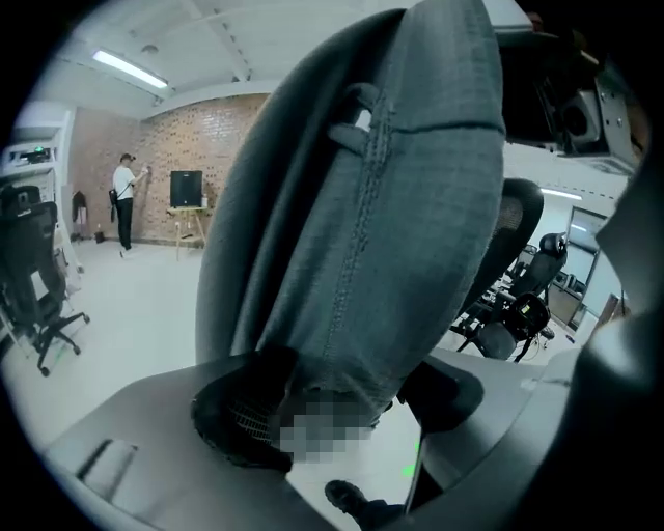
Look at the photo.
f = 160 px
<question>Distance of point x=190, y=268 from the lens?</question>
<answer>154.9 centimetres</answer>
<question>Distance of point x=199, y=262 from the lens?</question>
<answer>172.2 centimetres</answer>
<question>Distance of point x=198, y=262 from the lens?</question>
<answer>171.4 centimetres</answer>
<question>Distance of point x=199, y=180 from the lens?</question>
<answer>149.3 centimetres</answer>
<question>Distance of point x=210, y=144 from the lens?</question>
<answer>157.7 centimetres</answer>
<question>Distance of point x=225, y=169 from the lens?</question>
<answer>178.4 centimetres</answer>
